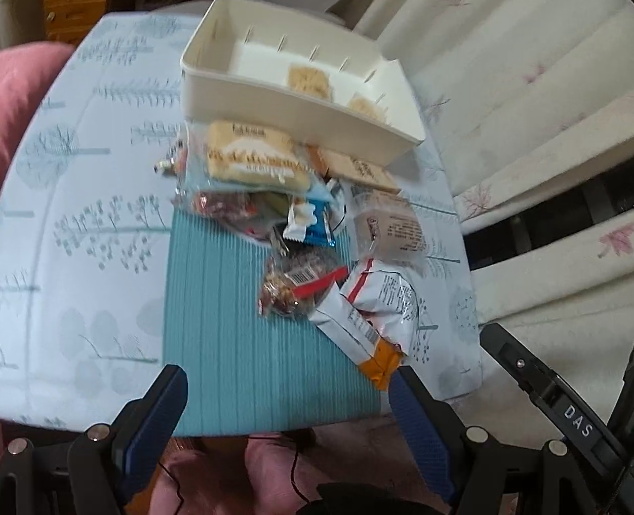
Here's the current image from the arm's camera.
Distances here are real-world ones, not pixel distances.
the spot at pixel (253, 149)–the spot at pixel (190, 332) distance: 19.2 centimetres.
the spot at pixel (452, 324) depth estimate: 41.0 centimetres.
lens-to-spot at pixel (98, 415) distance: 19.7 centimetres.
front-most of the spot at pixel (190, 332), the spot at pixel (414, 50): The spot at pixel (190, 332).
